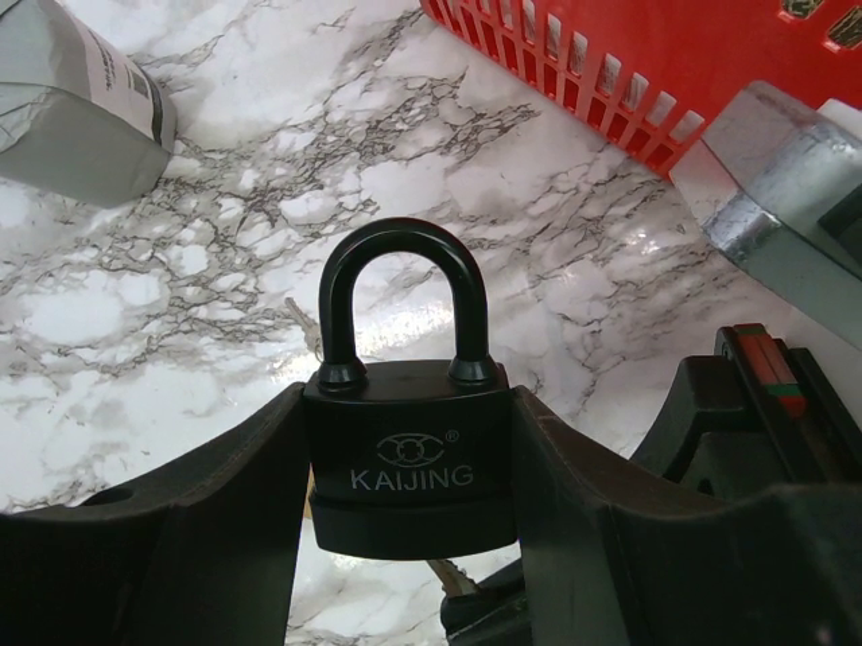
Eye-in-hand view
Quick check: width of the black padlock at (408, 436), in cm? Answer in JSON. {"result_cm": 5.1}
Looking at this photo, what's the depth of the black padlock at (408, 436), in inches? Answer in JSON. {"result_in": 5.0}
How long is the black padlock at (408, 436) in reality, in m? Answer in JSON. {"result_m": 0.085}
